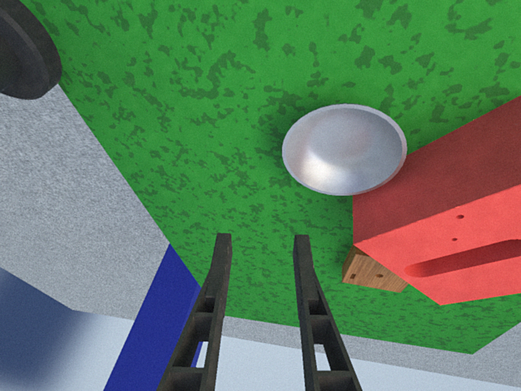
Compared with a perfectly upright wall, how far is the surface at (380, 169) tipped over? Around 35 deg
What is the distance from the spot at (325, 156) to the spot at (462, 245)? Around 12.3 centimeters
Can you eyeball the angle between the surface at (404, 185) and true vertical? Around 0 deg
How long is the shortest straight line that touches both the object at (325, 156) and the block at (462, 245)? Around 0.5 centimeters
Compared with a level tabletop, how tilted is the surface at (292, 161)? Around 61 deg
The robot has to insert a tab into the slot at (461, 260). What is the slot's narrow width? Around 2.5 centimeters
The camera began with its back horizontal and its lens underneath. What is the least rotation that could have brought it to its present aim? Around 51 deg
